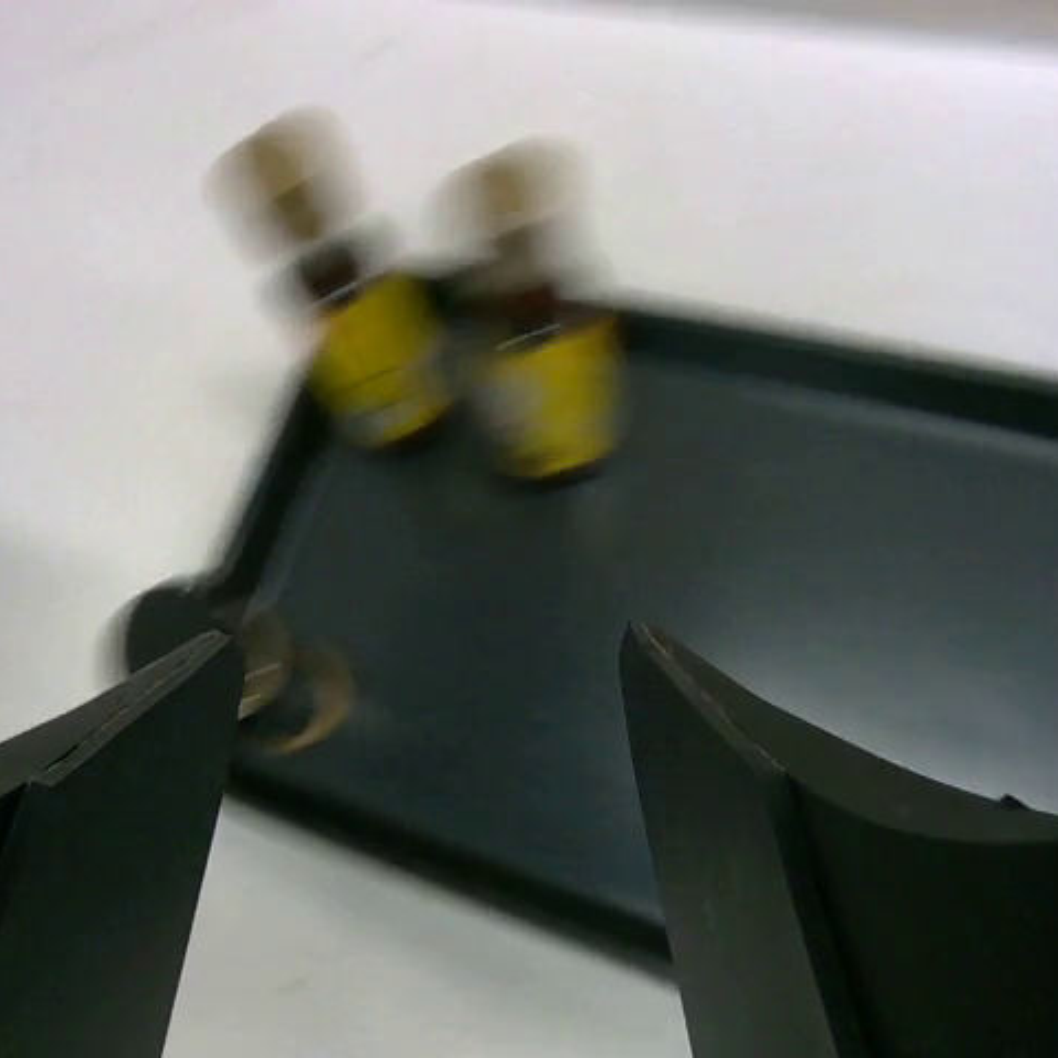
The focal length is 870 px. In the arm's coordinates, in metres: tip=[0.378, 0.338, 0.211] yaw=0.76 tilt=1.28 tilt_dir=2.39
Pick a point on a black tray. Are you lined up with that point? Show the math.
Black tray: pixel (902, 541)
Spot straight below the gripper: (543, 784)
Gap right in the image ≈ 0.139 m
Gap up in the image ≈ 0.083 m
Image right, in the arm's axes = (cos(yaw), sin(yaw)) = (cos(0.76), sin(0.76)) = (0.725, 0.689)
Image up, in the arm's axes = (-sin(yaw), cos(yaw)) = (-0.689, 0.725)
Move = gap right × image right + gap up × image up = 0.139 × (0.725, 0.689) + 0.083 × (-0.689, 0.725) = (0.044, 0.156) m
Goal = tip + move = (0.378, 0.338) + (0.044, 0.156) = (0.422, 0.494) m
Distance to move = √(0.044² + 0.156²) = 0.162 m
Lined up (within 0.02 m)? 0.162 ≥ 0.02, so no
